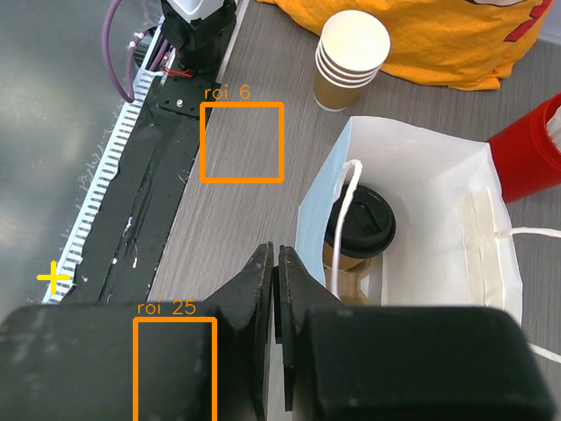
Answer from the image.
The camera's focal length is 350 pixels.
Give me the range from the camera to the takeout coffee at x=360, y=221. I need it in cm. 35.5
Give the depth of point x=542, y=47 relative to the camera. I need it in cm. 63.1
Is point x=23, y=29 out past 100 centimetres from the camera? Nope.
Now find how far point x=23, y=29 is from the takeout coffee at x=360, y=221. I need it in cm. 60.0
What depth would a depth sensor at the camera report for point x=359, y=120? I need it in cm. 28.0
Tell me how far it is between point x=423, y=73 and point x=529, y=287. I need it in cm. 37.0
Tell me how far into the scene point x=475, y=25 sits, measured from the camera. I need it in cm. 47.6
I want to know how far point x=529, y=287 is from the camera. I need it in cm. 52.3
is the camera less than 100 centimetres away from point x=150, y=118 Yep.
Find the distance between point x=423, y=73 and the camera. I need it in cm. 56.6
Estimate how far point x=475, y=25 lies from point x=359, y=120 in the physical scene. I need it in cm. 33.5
